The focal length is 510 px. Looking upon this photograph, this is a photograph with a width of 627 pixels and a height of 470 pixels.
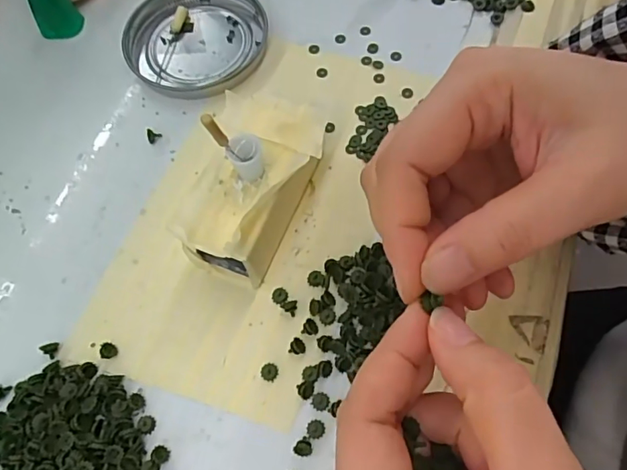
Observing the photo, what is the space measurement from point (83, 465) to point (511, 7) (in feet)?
1.002

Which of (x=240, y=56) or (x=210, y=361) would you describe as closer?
(x=210, y=361)

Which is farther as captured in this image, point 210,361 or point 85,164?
point 85,164

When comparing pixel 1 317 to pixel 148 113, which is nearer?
pixel 1 317

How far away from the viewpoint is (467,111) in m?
0.157

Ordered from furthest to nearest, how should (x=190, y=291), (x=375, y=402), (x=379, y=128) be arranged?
(x=379, y=128), (x=190, y=291), (x=375, y=402)

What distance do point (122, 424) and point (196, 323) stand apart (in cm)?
4.9

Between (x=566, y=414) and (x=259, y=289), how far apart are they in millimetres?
228

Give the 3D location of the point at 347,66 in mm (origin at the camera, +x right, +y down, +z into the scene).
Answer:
(19, -93, 284)

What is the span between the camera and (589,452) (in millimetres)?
303

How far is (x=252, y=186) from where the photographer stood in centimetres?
21.7

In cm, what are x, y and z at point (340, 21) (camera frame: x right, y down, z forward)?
(1.6, -12.3, 29.8)

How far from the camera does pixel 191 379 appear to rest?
0.218 meters

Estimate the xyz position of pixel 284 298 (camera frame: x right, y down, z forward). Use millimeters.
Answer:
(-13, 28, 229)

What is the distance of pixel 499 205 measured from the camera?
154mm

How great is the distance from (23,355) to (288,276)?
120 mm

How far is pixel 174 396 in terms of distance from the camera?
0.708 ft

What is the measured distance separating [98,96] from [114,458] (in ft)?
0.629

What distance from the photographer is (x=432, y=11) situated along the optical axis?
0.297 meters

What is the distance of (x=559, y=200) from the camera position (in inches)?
5.85

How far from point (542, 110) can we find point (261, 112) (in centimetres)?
12.2

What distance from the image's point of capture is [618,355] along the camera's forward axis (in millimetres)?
316

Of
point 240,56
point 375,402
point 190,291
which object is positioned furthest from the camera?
point 240,56
